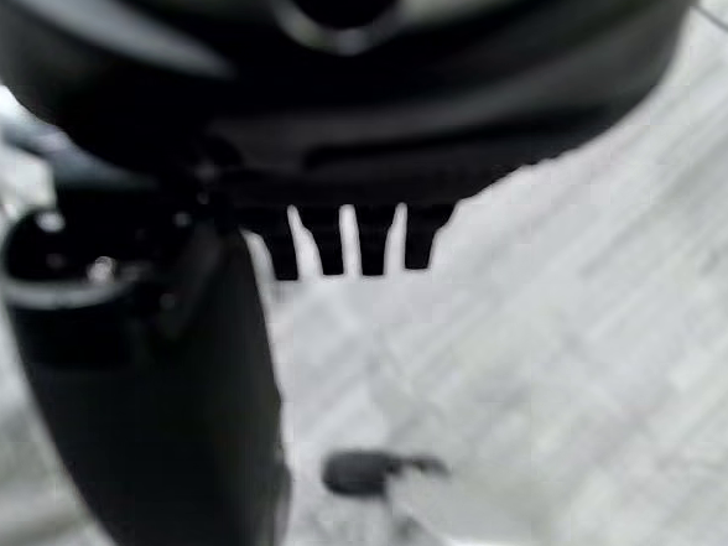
pixel (242, 488) depth from viewpoint = 6.8 centimeters.
range pixel (251, 185) to pixel (156, 260) = 1.8 centimeters.
pixel (166, 514) camera range = 6.2 centimeters.
camera-to-pixel (625, 27) distance = 4.9 centimeters.
depth reading for pixel (251, 185) = 5.9 centimeters.
pixel (347, 150) distance from viewpoint = 5.3 centimeters.
depth reading for pixel (156, 260) = 5.1 centimeters.
